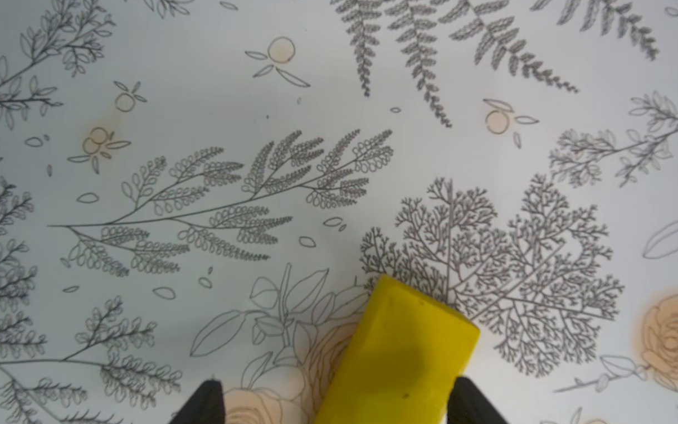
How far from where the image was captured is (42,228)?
4.60 inches

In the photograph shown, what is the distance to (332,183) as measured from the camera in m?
0.121

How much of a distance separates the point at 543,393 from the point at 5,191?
0.183 meters

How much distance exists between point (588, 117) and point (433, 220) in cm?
6.0

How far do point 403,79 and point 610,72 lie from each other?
6.9 centimetres

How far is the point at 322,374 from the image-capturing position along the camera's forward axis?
0.125 meters

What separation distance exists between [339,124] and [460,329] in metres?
0.068

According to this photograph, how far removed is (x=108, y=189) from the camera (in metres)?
0.117

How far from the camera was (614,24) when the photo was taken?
122 mm

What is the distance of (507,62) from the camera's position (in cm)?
12.1

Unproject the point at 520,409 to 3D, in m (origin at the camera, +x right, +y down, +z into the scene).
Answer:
(0.059, 0.060, 0.129)

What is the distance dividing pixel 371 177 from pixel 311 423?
0.077 metres

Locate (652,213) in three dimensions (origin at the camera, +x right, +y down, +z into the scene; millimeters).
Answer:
(103, 0, 127)

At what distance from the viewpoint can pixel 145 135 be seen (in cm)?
11.7

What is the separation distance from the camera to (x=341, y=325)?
12.4 cm

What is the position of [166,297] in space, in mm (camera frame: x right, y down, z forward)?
(-55, 25, 120)

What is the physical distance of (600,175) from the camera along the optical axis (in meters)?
0.125
